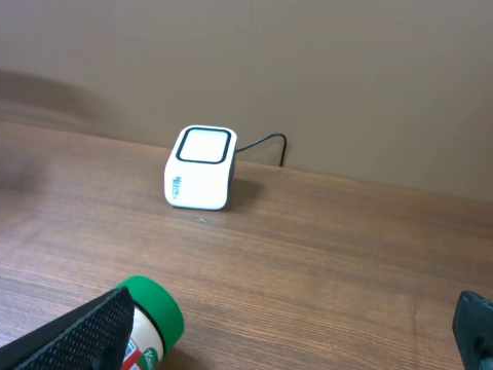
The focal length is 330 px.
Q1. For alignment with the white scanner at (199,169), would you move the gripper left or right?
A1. Easy: left.

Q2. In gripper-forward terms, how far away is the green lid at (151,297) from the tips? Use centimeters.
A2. 11.7 cm along the approach axis.

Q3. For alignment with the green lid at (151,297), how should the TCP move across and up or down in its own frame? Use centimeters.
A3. The in-plane displacement from the gripper axis to the green lid at (151,297) amounts to 10.6 cm left and 10.8 cm down.

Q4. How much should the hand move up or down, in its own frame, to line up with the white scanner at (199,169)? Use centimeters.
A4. The TCP, moving up or down in the gripper frame to center on the white scanner at (199,169), needs to go 10.3 cm down.

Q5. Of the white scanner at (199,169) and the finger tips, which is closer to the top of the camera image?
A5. The white scanner at (199,169) is closer to the top edge than the finger tips.

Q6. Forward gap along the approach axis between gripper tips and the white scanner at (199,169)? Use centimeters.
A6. 35.9 cm forward.

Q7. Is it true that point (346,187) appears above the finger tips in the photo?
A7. Yes.

